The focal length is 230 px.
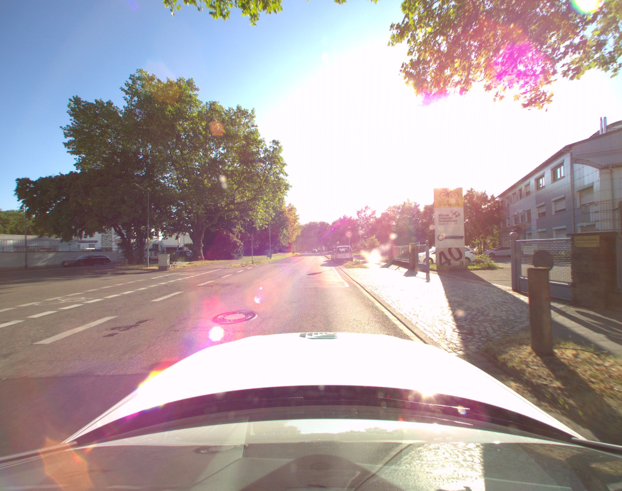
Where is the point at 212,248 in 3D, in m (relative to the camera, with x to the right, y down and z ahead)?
(-15.57, 0.66, 35.17)

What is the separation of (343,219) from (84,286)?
70309mm

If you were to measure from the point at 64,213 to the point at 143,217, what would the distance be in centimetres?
556

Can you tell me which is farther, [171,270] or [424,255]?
[171,270]

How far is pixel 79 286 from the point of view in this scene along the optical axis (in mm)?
10327

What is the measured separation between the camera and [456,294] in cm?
663

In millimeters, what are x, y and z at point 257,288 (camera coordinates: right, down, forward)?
(-2173, 1643, 8810)

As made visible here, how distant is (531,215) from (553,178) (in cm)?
797

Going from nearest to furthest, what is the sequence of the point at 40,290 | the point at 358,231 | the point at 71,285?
the point at 40,290
the point at 71,285
the point at 358,231

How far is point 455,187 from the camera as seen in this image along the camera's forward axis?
48.0 feet

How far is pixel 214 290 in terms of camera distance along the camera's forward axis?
8.55 meters

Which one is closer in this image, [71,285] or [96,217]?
[71,285]

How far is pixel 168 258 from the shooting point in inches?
765

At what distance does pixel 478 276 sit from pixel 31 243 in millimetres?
47620

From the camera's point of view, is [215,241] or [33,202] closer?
[33,202]

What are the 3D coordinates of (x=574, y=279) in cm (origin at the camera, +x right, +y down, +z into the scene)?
(588, 79, 528)

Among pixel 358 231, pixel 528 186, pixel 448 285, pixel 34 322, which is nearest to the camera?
pixel 34 322

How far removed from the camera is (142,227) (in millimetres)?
24220

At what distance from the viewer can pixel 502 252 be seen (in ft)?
104

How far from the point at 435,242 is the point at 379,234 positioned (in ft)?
124

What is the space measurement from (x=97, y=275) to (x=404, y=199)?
50.0 metres

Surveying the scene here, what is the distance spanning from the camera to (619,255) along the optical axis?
476 centimetres

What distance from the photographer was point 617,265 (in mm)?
4697
